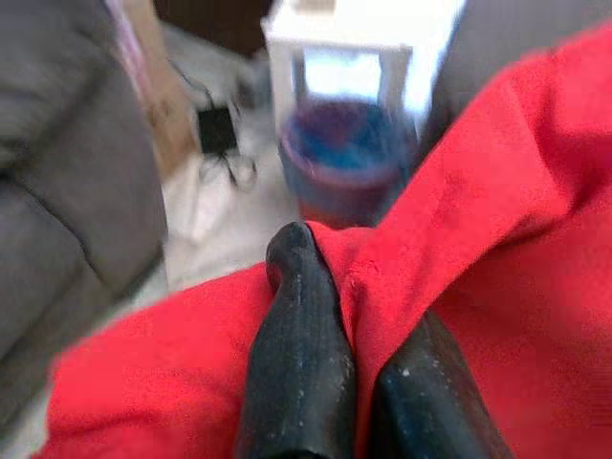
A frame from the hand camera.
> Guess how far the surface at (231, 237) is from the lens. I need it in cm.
I'd say 93.2 cm.
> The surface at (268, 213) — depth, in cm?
It's 97.6 cm away.
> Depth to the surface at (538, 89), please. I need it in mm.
It's about 75 mm away.
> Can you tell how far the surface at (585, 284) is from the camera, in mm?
That's 74 mm.
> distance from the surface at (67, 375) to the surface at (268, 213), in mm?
Looks like 886 mm.
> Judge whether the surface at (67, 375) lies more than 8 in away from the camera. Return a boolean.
false
